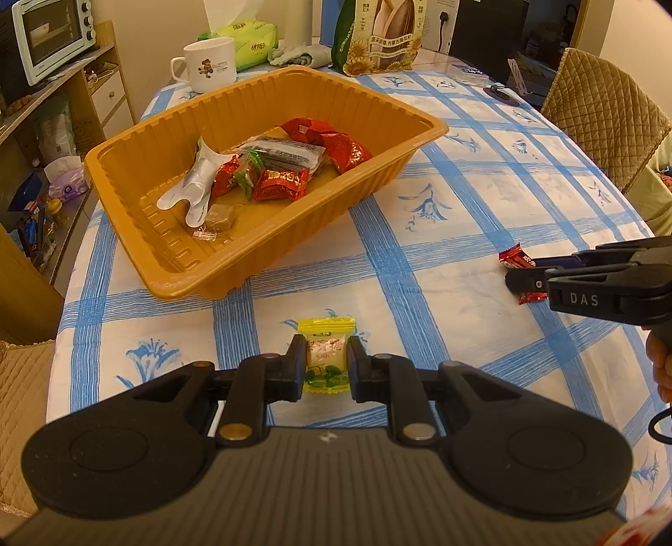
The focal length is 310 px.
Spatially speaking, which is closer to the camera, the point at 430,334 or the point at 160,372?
the point at 160,372

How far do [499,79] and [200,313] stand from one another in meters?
1.256

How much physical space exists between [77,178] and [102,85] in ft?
1.280

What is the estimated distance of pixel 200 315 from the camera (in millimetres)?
200

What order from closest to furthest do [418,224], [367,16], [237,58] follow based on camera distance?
[418,224]
[367,16]
[237,58]

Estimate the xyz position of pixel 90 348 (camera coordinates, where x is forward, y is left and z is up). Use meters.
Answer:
(0.174, 0.173, -0.060)

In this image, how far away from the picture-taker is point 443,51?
2.790ft

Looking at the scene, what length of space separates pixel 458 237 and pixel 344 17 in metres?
0.422

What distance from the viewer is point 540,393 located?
173mm

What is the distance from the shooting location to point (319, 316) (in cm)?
20.5

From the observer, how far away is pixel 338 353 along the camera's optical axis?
13.7 centimetres

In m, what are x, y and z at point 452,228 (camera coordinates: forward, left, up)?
(0.263, -0.111, 0.033)

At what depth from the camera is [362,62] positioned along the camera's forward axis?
477mm

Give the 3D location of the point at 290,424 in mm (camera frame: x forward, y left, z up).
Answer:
(162, 21, -91)

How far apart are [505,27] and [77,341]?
4.389ft

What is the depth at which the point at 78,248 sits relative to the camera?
26.79 inches

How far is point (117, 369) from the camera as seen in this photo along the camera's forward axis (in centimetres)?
16.8

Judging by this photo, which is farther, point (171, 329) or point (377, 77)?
point (377, 77)

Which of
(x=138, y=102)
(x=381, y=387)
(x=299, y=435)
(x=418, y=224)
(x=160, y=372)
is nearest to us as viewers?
(x=299, y=435)

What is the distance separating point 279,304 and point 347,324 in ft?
0.220

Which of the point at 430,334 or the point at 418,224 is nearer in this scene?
the point at 430,334

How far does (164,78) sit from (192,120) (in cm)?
107.2

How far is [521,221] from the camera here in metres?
0.279
